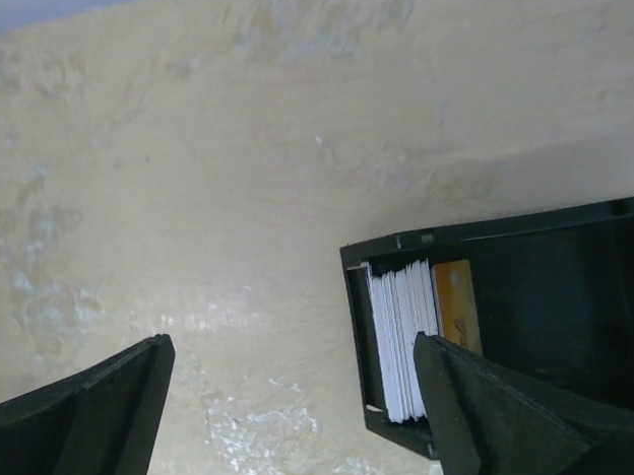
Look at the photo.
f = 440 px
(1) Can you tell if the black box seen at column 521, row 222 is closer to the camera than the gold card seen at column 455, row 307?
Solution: yes
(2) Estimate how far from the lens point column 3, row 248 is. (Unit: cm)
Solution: 39.3 cm
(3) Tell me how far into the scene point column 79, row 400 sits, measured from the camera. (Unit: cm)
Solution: 8.2 cm
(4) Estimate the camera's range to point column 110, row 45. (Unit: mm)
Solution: 374 mm
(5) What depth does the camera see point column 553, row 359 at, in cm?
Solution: 28.8 cm
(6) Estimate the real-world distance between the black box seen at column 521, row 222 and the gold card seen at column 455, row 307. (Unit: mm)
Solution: 69 mm
